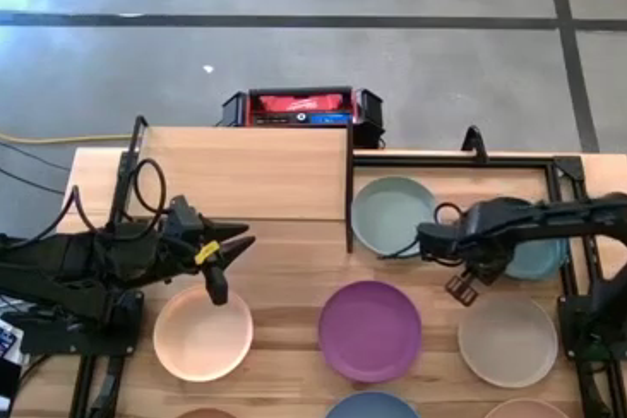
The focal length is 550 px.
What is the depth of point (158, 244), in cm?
77.5
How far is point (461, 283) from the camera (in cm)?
97.0
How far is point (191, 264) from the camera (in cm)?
79.0
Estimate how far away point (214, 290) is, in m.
0.76
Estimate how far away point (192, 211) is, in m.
0.76
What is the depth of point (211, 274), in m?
0.76
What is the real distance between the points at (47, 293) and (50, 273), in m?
0.18
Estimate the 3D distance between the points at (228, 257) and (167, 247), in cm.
9.6
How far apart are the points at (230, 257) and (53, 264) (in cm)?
23.9
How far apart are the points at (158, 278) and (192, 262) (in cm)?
5.2
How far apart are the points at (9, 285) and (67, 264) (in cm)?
18.8
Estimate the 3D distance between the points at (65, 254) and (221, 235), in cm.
21.9
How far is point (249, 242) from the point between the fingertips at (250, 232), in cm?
2.0
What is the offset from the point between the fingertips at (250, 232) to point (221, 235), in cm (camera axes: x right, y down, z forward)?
-4.4, 0.5, -0.7
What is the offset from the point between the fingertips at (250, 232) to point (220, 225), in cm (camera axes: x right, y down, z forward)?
-4.4, -1.0, -1.9
